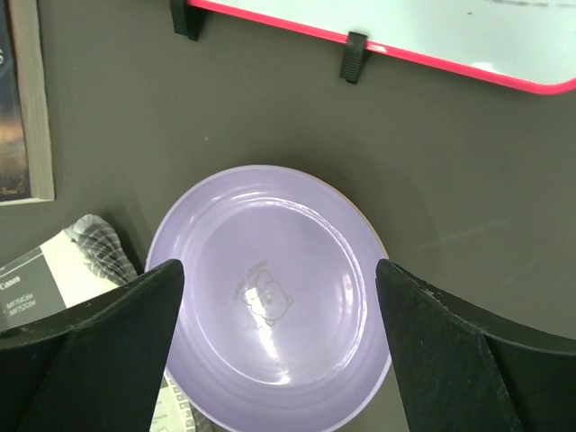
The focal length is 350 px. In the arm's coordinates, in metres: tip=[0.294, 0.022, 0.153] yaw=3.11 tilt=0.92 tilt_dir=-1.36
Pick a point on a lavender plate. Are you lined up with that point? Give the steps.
Lavender plate: at (279, 350)
Going straight down, the gripper lands at: (329, 248)
Error right in the image: about -0.042 m
Error up in the image: about -0.084 m
Image right, in the arm's axes = (cos(yaw), sin(yaw)) = (cos(3.11), sin(3.11)) = (-1.000, 0.032)
Image up, in the arm's axes = (-sin(yaw), cos(yaw)) = (-0.032, -1.000)
Move = error right * image right + error up * image up = -0.042 * (-1.000, 0.032) + (-0.084) * (-0.032, -1.000) = (0.045, 0.083) m
Goal = tip + move = (0.294, 0.022) + (0.045, 0.083) = (0.339, 0.105) m
Length of the move = sqrt(0.045^2 + 0.083^2) = 0.094 m
Lined up (within 0.02 m)? 0.094 >= 0.02, so no
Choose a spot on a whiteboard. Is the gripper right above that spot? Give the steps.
Whiteboard: at (508, 42)
Going straight down, the gripper lands at: (329, 248)
Error right in the image: about 0.112 m
Error up in the image: about 0.126 m
Image right, in the arm's axes = (cos(yaw), sin(yaw)) = (cos(3.11), sin(3.11)) = (-1.000, 0.032)
Image up, in the arm's axes = (-sin(yaw), cos(yaw)) = (-0.032, -1.000)
Move = error right * image right + error up * image up = 0.112 * (-1.000, 0.032) + 0.126 * (-0.032, -1.000) = (-0.116, -0.122) m
Goal = tip + move = (0.294, 0.022) + (-0.116, -0.122) = (0.178, -0.100) m
Length of the move = sqrt((-0.116)^2 + (-0.122)^2) = 0.168 m
Lined up (within 0.02 m)? 0.168 >= 0.02, so no
